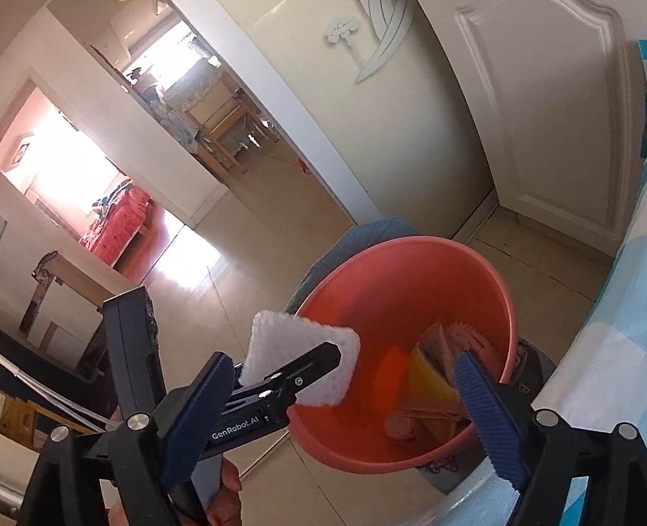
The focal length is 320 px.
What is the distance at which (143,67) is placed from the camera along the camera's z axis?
10.763 feet

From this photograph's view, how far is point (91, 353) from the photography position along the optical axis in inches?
85.48

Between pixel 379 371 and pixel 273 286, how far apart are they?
93.6 cm

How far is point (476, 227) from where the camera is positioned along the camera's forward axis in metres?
0.827

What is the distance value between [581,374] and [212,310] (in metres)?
1.568

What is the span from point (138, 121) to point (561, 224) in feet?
8.065

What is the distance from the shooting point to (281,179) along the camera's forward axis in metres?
1.867

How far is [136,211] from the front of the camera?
11.015 ft

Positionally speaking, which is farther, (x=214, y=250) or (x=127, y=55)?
(x=127, y=55)

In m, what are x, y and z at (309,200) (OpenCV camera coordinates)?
(-0.069, -0.305, 1.525)

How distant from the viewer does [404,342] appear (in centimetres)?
42.7

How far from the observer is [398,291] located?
353mm

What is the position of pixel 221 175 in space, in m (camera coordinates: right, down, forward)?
(-0.862, -0.729, 2.474)

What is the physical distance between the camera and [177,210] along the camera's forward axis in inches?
91.09

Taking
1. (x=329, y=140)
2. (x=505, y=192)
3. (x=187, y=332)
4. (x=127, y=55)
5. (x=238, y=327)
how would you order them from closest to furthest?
(x=329, y=140) < (x=505, y=192) < (x=238, y=327) < (x=187, y=332) < (x=127, y=55)

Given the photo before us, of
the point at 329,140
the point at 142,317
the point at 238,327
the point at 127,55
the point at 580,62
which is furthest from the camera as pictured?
the point at 127,55

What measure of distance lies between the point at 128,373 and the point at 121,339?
1.9 cm

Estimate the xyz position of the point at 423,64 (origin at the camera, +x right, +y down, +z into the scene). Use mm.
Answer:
(201, -418, 541)

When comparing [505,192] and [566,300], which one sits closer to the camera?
[566,300]

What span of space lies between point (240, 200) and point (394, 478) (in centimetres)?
191.0

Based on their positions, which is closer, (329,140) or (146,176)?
(329,140)

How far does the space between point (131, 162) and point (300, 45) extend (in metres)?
2.090

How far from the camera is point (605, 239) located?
461 millimetres
